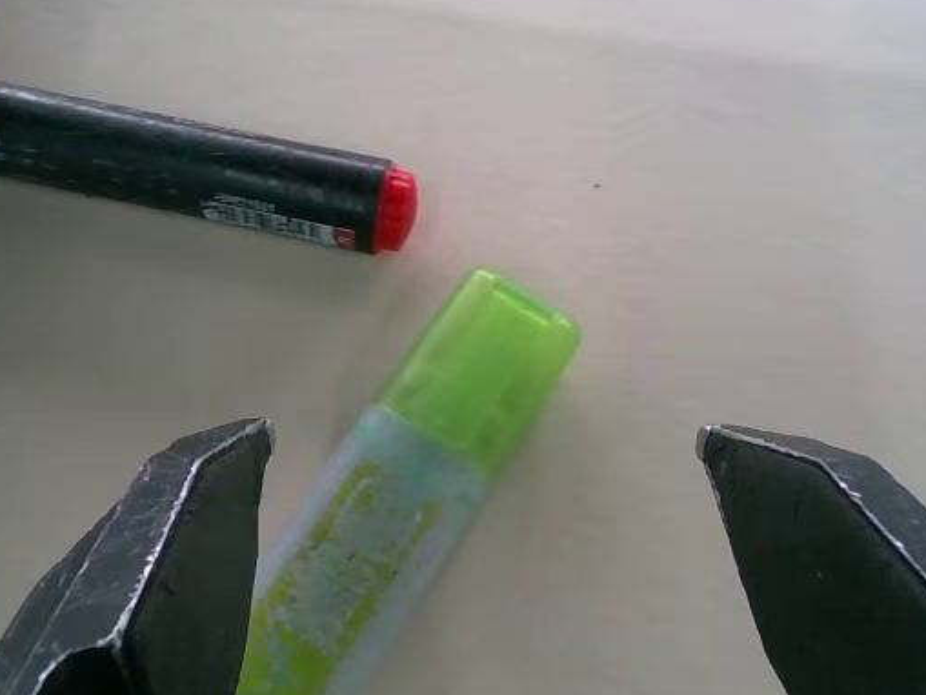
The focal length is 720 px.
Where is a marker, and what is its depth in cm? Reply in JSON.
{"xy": [330, 197], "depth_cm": 13.7}
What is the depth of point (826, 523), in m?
0.074
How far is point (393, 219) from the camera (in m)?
0.139
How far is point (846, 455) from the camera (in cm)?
7.9
